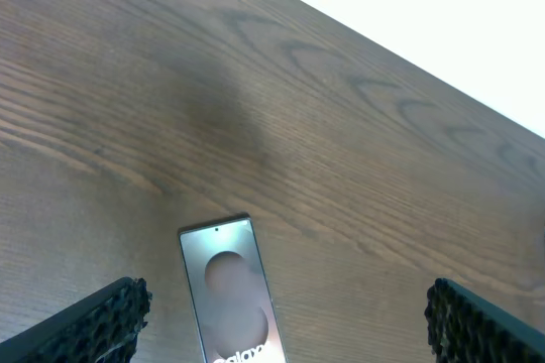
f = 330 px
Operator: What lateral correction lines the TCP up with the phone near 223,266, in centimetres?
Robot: I'd say 6.4 centimetres to the left.
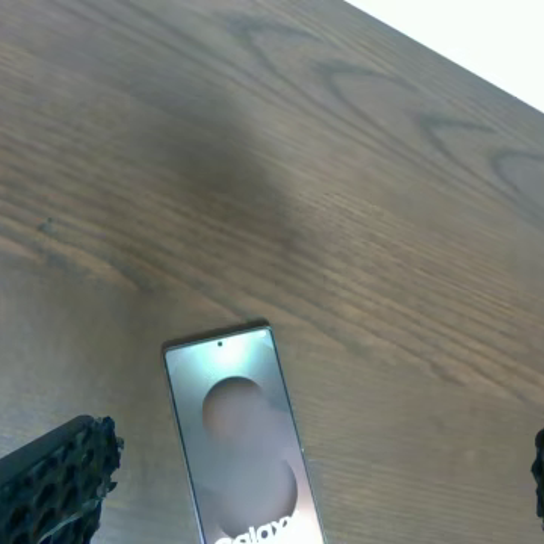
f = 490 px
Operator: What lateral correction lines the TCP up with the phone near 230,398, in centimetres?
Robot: I'd say 6.4 centimetres to the left.
